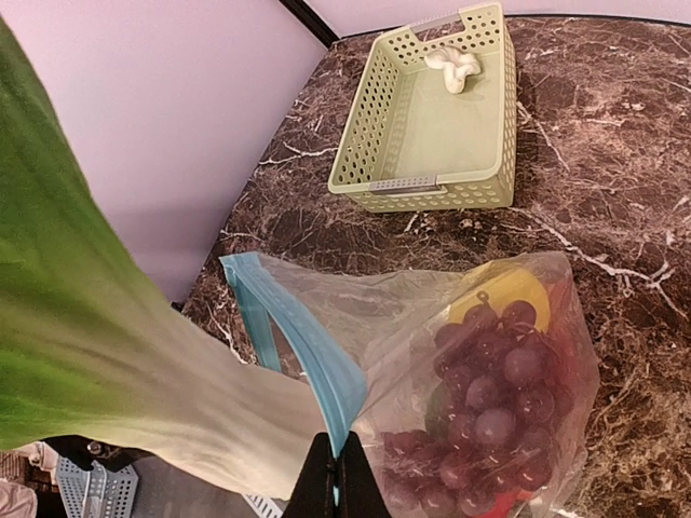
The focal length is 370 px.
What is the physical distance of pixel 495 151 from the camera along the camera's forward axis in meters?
0.395

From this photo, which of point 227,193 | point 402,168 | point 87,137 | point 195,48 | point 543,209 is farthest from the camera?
point 227,193

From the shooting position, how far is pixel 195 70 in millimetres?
639

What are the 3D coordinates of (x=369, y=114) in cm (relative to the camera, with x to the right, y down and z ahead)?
(4.8, -20.2, 48.8)

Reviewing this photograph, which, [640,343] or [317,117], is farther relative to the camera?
[317,117]

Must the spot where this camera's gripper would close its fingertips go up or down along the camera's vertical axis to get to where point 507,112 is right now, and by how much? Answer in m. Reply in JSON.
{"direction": "up", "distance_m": 0.212}

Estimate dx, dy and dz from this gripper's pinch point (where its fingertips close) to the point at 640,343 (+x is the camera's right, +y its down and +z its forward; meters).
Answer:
(0.263, 0.021, 0.144)

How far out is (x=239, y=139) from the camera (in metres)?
0.744

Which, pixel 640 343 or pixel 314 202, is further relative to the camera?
pixel 314 202

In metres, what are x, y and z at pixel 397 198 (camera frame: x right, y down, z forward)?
(0.071, -0.071, 0.417)

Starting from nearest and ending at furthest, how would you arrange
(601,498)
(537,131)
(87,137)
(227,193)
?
(601,498), (537,131), (87,137), (227,193)

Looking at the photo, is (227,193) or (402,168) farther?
(227,193)

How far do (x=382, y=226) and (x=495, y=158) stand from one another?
0.543 ft

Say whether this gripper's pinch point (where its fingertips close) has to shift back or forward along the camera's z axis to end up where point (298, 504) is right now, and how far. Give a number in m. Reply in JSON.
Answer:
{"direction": "back", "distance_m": 0.033}

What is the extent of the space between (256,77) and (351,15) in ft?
0.832

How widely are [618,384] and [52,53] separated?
2.940 ft

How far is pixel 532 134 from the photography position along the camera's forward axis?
1.236 ft

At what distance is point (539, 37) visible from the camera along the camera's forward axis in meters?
0.411

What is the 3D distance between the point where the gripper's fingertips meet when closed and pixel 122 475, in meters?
0.760

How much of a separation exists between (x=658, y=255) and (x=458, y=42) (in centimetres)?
39.4

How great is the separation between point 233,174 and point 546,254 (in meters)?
0.634

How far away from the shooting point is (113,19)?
497 mm

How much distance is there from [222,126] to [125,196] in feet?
0.806

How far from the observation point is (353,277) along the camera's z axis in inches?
18.30

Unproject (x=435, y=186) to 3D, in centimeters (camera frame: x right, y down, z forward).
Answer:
(9.6, -7.0, 34.1)

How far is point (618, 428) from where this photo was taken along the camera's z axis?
22.5cm

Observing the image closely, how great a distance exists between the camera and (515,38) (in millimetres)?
439
